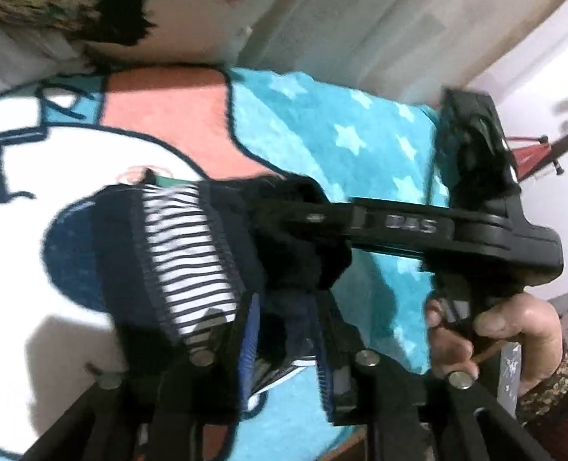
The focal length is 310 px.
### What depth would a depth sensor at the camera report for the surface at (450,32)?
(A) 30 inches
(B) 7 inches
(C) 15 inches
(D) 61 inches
(C) 15 inches

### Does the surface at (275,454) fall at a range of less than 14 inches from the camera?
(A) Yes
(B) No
(A) Yes

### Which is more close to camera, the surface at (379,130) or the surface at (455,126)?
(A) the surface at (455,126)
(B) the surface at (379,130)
(A) the surface at (455,126)

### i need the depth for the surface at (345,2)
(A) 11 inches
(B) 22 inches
(A) 11 inches

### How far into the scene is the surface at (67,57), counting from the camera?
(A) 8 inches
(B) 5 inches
(A) 8 inches

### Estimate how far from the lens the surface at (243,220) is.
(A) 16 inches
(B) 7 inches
(B) 7 inches

